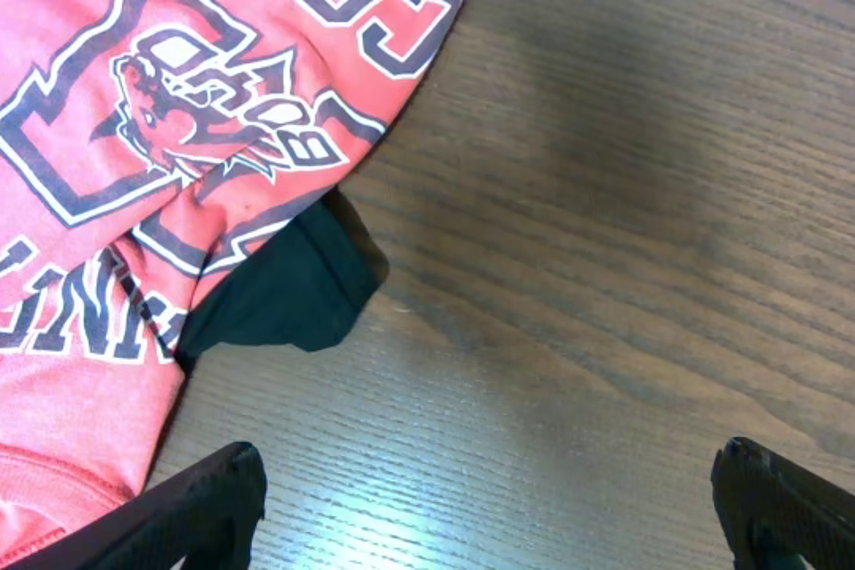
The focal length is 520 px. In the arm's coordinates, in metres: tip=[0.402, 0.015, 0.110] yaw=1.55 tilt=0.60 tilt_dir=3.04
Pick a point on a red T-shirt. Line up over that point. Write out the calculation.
Red T-shirt: at (181, 113)
Where the gripper would land: (471, 408)
Offset right in the picture ≈ -0.114 m
Offset up in the picture ≈ 0.113 m
Picture right, in the arm's axes = (cos(yaw), sin(yaw)) = (cos(1.55), sin(1.55)) = (0.021, 1.000)
Picture up, in the arm's axes = (-sin(yaw), cos(yaw)) = (-1.000, 0.021)
Move = offset right * picture right + offset up * picture up = -0.114 * (0.021, 1.000) + 0.113 * (-1.000, 0.021) = (-0.115, -0.112) m
New position = tip + move = (0.402, 0.015) + (-0.115, -0.112) = (0.287, -0.097) m
Distance to move = sqrt((-0.115)^2 + (-0.112)^2) = 0.161 m
Lined up to begin with (within 0.02 m)? 0.161 >= 0.02, so no
